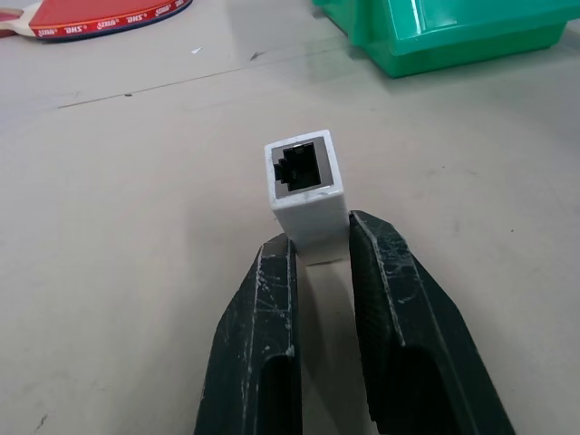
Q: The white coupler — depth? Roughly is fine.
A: 9 centimeters
